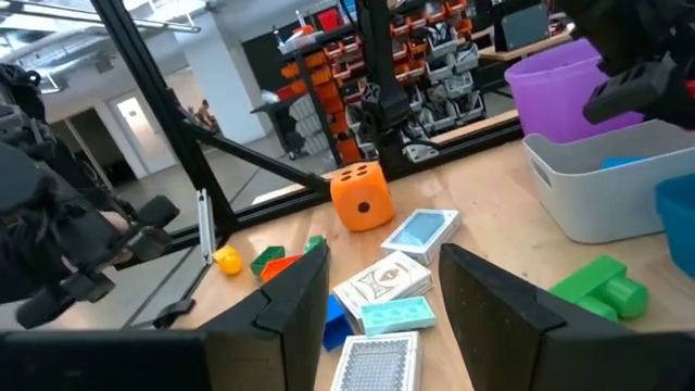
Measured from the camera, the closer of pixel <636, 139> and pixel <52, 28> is pixel <636, 139>.
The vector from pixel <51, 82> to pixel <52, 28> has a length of 0.9 m.
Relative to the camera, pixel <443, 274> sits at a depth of 0.1 m.
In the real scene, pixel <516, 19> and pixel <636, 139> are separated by 1.9 m, point to point.
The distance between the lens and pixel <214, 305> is 0.5 m.
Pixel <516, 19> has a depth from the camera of 2.0 m.
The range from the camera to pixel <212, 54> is 4.5 m.
